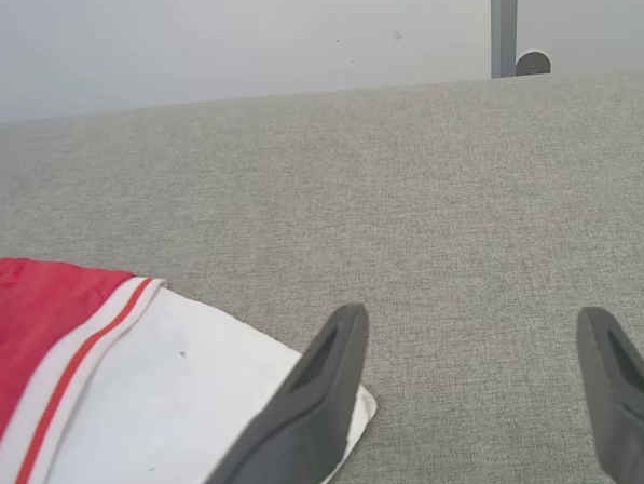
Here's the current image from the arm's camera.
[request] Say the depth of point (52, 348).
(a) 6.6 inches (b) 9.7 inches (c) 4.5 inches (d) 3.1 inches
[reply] b
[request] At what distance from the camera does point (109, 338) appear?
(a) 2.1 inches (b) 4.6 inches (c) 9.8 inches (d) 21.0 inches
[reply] c
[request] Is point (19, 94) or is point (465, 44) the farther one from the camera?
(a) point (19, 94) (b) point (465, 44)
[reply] a
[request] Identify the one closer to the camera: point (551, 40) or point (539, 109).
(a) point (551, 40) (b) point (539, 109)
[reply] b
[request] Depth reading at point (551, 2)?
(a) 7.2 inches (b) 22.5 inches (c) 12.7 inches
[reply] b
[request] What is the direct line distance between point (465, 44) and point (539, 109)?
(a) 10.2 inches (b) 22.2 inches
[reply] a
